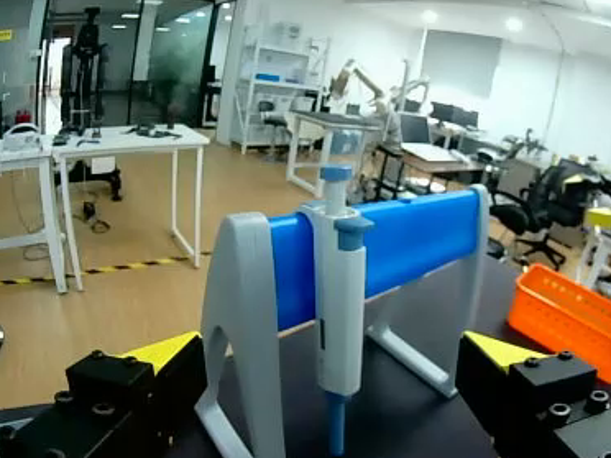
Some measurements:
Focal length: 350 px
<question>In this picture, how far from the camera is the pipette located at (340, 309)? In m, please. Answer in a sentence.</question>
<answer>The camera is separated from the pipette located at (340, 309) by 0.196 m.</answer>
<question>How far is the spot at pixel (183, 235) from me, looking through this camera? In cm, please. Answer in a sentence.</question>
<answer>Seen from the camera, the spot at pixel (183, 235) lies at a depth of 229.0 cm.</answer>
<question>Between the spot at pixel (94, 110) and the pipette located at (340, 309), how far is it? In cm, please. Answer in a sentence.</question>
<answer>The distance separating the pipette located at (340, 309) and the spot at pixel (94, 110) is roughly 308.3 cm.</answer>
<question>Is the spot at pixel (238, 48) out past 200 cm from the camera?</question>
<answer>yes</answer>
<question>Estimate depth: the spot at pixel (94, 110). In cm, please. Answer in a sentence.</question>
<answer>The spot at pixel (94, 110) appears at a camera distance of 245.6 cm.</answer>
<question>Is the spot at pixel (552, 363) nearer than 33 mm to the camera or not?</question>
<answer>no</answer>
